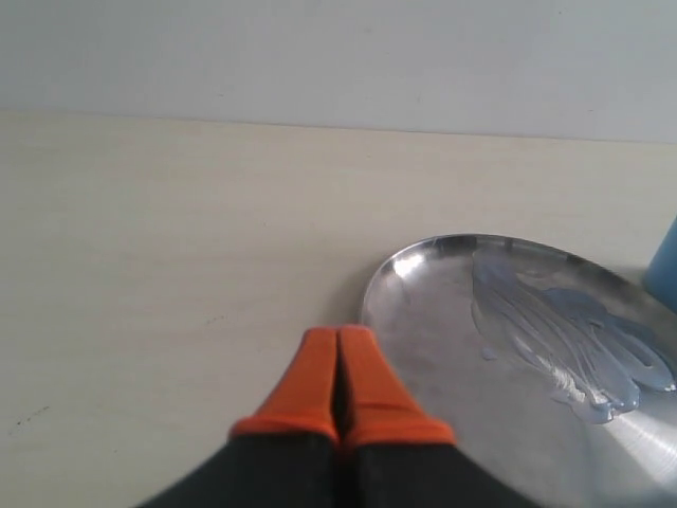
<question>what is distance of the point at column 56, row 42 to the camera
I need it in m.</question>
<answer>It's 0.578 m away.</answer>
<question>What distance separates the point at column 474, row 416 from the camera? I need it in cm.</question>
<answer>Roughly 32.6 cm.</answer>
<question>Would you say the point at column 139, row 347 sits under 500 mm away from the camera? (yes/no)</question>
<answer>Yes</answer>
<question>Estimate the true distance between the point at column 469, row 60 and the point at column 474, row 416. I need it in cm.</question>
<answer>It comes to 46.7 cm.</answer>
